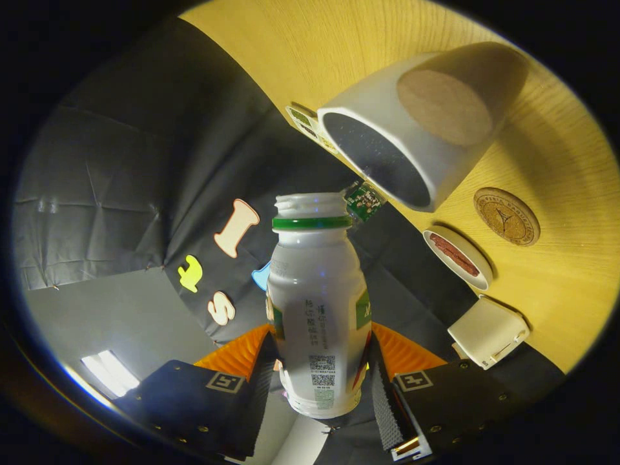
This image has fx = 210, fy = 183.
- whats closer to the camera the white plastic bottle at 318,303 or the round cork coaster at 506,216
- I'd say the white plastic bottle.
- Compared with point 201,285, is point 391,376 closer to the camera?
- yes
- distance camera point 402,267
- It's about 61.0 cm away.
